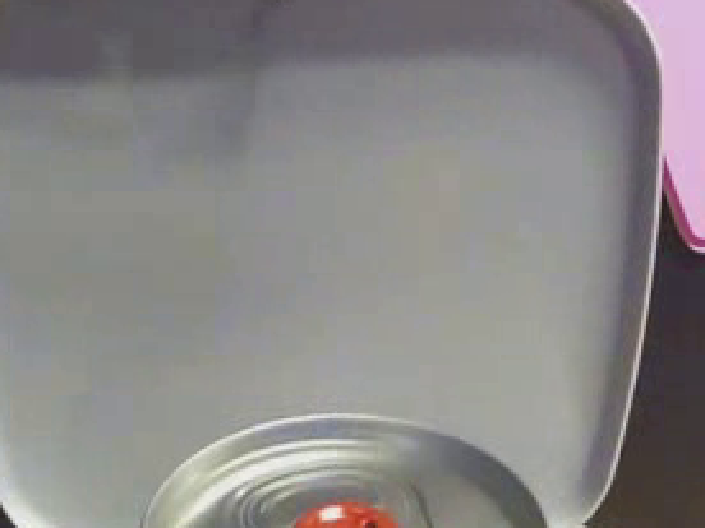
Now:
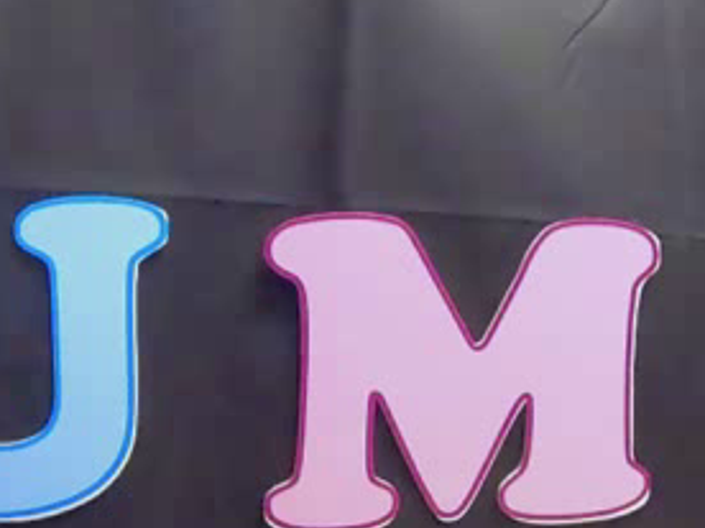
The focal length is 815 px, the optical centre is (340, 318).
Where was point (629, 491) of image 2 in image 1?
out of view
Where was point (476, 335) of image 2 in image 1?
out of view
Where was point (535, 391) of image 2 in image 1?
out of view
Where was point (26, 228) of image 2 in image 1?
out of view
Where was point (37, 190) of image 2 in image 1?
out of view
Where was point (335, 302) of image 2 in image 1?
out of view
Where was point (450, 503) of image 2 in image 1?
out of view
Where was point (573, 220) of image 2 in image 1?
out of view
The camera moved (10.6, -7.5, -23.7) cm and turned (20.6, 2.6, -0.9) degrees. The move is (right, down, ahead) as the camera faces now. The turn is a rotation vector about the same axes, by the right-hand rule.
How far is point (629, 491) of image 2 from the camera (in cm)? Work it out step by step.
Match in image 1: out of view, so can't triangulate
Estimated depth ≈ 71.7 cm
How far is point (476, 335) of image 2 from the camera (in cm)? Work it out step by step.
Match in image 1: out of view, so can't triangulate
Estimated depth ≈ 71.0 cm
